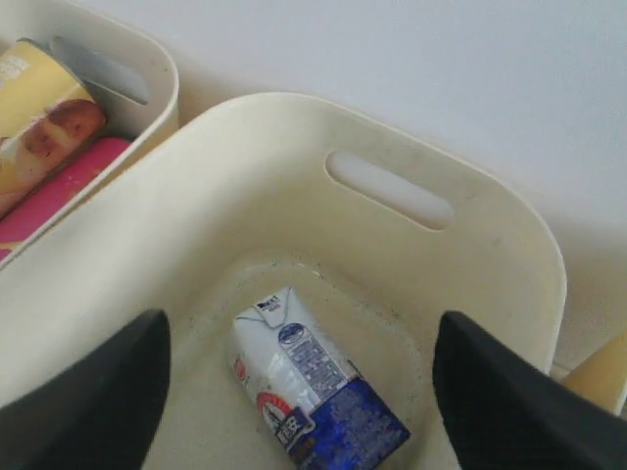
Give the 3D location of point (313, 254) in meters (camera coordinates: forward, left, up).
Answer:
(0.330, -0.001, -0.027)

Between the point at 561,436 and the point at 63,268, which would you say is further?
the point at 63,268

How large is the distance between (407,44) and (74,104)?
19.1cm

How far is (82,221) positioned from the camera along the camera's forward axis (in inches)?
7.44

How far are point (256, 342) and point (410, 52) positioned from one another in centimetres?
16.5

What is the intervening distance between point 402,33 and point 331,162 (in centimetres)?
8.8

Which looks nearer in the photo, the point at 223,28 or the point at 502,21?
the point at 502,21

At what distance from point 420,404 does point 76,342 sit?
7.48 inches

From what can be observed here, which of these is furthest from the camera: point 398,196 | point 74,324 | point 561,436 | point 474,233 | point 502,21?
point 398,196

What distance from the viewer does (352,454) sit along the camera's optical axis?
230mm

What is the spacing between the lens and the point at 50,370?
0.685ft

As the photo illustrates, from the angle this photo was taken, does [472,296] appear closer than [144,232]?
No

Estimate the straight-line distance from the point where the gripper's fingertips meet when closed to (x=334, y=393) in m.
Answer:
0.14

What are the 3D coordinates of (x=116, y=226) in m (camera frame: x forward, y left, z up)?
(0.207, 0.083, -0.005)

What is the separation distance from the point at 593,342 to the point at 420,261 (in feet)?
0.34

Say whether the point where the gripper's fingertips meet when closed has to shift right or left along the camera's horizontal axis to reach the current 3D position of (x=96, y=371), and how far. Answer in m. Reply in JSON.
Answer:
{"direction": "left", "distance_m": 0.037}

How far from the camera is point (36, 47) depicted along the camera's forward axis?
280 millimetres

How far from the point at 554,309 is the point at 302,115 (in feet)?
0.49

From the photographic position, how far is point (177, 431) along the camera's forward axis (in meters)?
0.27

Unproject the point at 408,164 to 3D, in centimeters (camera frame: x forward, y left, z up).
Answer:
(24.4, -4.8, 2.6)

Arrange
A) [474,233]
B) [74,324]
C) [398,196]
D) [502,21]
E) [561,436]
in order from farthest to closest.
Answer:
[398,196] → [474,233] → [74,324] → [502,21] → [561,436]

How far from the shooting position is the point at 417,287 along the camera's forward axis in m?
0.29

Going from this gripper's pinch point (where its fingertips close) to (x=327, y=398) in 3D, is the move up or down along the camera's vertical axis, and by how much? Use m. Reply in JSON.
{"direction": "down", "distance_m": 0.060}

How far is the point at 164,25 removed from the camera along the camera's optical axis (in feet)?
0.88

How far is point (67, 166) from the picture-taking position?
0.962 feet

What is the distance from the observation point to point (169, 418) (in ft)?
0.90

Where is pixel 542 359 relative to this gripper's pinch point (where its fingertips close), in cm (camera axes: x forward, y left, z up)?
(5.5, -8.3, -2.0)
